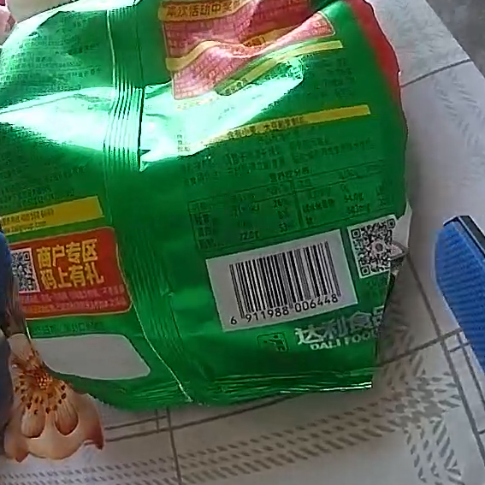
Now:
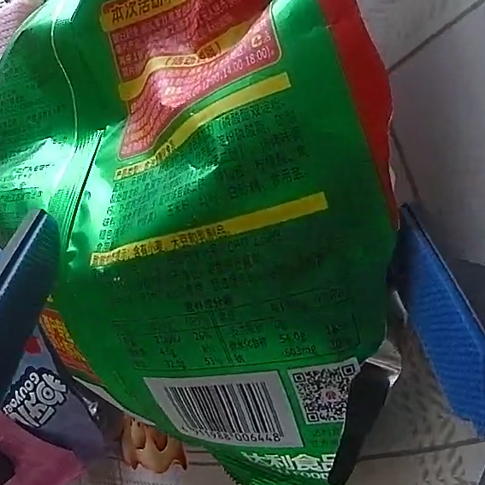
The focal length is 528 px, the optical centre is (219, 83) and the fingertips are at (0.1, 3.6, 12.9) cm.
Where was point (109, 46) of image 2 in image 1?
[161, 31]
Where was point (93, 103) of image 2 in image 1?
[134, 70]
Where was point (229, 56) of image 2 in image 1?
[287, 37]
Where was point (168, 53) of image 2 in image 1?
[218, 40]
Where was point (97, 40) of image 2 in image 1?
[152, 25]
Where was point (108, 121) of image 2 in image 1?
[148, 83]
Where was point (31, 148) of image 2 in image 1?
[56, 96]
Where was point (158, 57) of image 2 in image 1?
[209, 42]
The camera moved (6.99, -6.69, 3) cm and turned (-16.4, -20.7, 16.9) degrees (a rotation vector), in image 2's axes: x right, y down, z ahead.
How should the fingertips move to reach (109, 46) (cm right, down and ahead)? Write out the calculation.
In image 1: (161, 31)
Lens distortion: small
Corrected for the turn = (161, 31) rotated by (16.4, 20.7, -16.9) degrees = (318, -141)
Parallax in x = 318 − 109 = 209 px
Pixels from centre = 318 − 219 = 99 px
Depth = (focal length × move right − pixels from centre × move ahead) / parallax = (528 × 6.99 − 99 × 3) / 209 = (3690.72 − 297) / 209 = 3393.72 / 209 = 16.2 cm
Right of the camera = (x − centre x) × depth / focal length = (109 − 219) × 16.2 / 528 = -3.4 cm
Down from the camera = (y − centre y) × depth / focal length = (46 − 83) × 16.2 / 528 = -1.1 cm
From the fingertips = (right, down, depth) − fingertips = (-3.4, -1.1, 16.2) − (0.1, 3.6, 12.9) = (-3.5, -4.7, 3.3) cm
Between the fingers? no
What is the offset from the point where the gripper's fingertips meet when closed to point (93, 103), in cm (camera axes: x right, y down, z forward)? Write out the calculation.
In image 1: (134, 70)
Lens distortion: small
Corrected for the turn = (134, 70) rotated by (16.4, 20.7, -16.9) degrees = (302, -89)
Parallax in x = 302 − 93 = 209 px
Pixels from centre = 302 − 219 = 83 px
Depth = (focal length × move right − pixels from centre × move ahead) / parallax = (528 × 6.99 − 83 × 3) / 209 = (3690.72 − 249) / 209 = 3441.72 / 209 = 16.5 cm
Right of the camera = (x − centre x) × depth / focal length = (93 − 219) × 16.5 / 528 = -3.9 cm
Down from the camera = (y − centre y) × depth / focal length = (103 − 83) × 16.5 / 528 = 0.6 cm
From the fingertips = (right, down, depth) − fingertips = (-3.9, 0.6, 16.5) − (0.1, 3.6, 12.9) = (-4.0, -3.0, 3.6) cm
Between the fingers? no
